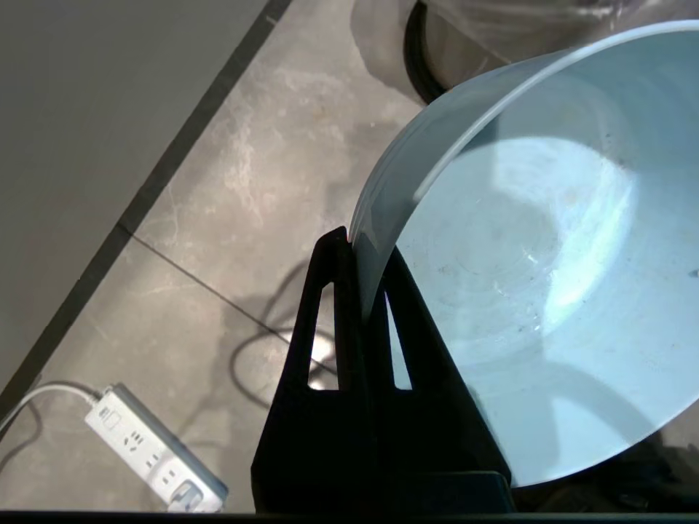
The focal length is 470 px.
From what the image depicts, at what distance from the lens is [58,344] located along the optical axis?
611 millimetres

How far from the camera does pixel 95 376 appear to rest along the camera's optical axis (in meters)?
0.613

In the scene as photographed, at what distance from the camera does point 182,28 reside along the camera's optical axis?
42.5 cm

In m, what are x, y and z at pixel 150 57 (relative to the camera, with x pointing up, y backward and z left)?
(0.181, -0.407, 0.176)

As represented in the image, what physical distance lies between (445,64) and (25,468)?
2.484 feet

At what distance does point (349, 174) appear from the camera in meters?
0.650

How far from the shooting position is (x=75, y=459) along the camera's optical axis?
1.973 ft

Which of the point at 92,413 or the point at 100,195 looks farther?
the point at 92,413

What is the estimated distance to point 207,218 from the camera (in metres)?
0.636

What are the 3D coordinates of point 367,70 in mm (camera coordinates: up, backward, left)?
(261, -658, -23)

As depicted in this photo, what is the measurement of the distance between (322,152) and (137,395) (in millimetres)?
414

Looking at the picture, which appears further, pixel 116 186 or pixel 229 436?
pixel 229 436

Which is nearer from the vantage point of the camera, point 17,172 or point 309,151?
point 17,172

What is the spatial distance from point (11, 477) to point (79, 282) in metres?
0.277

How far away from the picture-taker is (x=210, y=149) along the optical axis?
641 mm

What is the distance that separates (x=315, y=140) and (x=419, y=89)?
15.5 centimetres

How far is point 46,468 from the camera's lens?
0.599m
